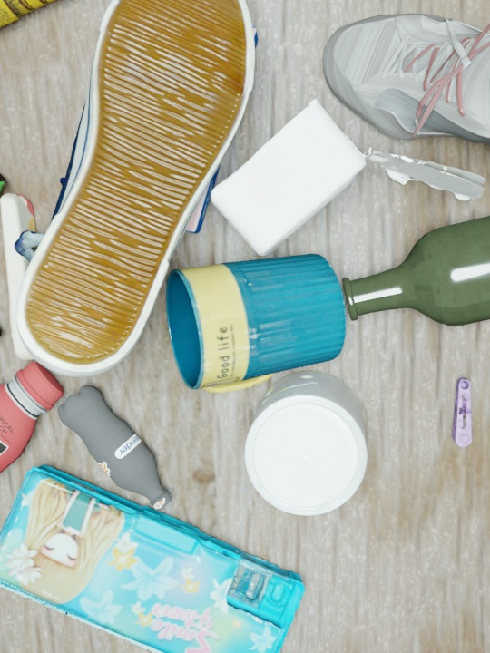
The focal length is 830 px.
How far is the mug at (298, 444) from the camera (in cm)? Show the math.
Edge pixels: (305, 371), (305, 515)
Real size across the view ≈ 10.1 cm
Size in the image = 515 - 371 = 144 px
Distance from the camera = focal length * real size / size in the image = 830 * 10.1 / 144 = 58.2 cm
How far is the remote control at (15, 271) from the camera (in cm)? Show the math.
Edge pixels: (14, 193), (28, 361)
Real size across the view ≈ 12.7 cm
Size in the image = sqrt((28 - 14)^2 + (361 - 193)^2) = 169 px
Distance from the camera = focal length * real size / size in the image = 830 * 12.7 / 169 = 62.4 cm
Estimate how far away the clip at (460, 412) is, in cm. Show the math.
Edge pixels: (462, 377), (462, 447)
Real size across the view ≈ 5.2 cm
Size in the image = 447 - 377 = 70 px
Distance from the camera = focal length * real size / size in the image = 830 * 5.2 / 70 = 61.7 cm
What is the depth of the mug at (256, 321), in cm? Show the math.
Edge pixels: (169, 333), (346, 309)
Real size across the view ≈ 12.7 cm
Size in the image = sqrt((346 - 169)^2 + (333 - 309)^2) = 179 px
Distance from the camera = focal length * real size / size in the image = 830 * 12.7 / 179 = 58.9 cm
